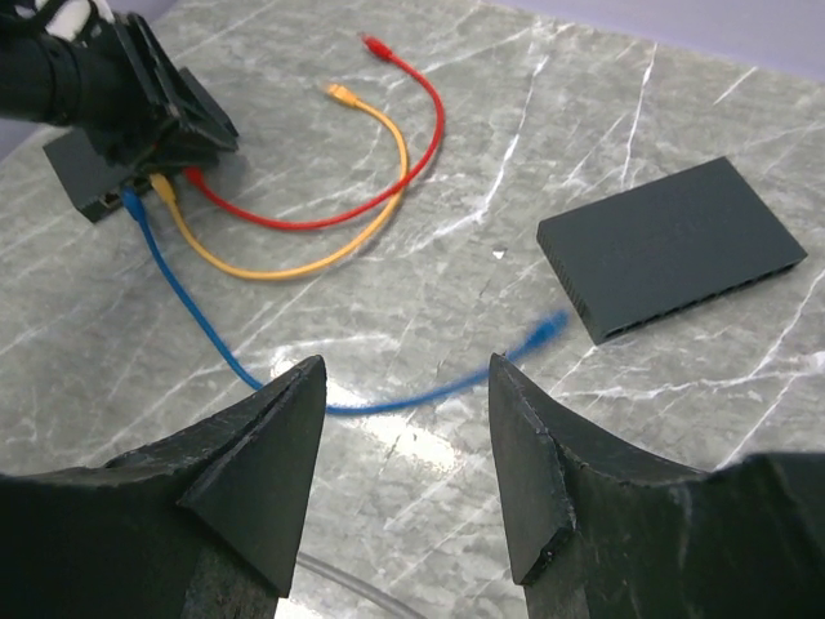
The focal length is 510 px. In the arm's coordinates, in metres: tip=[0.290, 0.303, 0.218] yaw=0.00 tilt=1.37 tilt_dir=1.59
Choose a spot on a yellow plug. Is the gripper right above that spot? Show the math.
Yellow plug: pixel (161, 186)
Going straight down, the gripper lands at: (456, 483)
Gap right in the picture ≈ -0.249 m
Gap up in the picture ≈ 0.245 m
Picture right, in the arm's axes = (cos(yaw), sin(yaw)) = (cos(0.00), sin(0.00)) = (1.000, 0.000)
Picture up, in the arm's axes = (-sin(yaw), cos(yaw)) = (0.000, 1.000)
Move = gap right * picture right + gap up * picture up = -0.249 * (1.000, 0.000) + 0.245 * (0.000, 1.000) = (-0.249, 0.245) m
New position = tip + move = (0.290, 0.303) + (-0.249, 0.245) = (0.041, 0.548) m
Length of the move = sqrt((-0.249)^2 + 0.245^2) = 0.349 m
Lined up (within 0.02 m)? 0.349 >= 0.02, so no
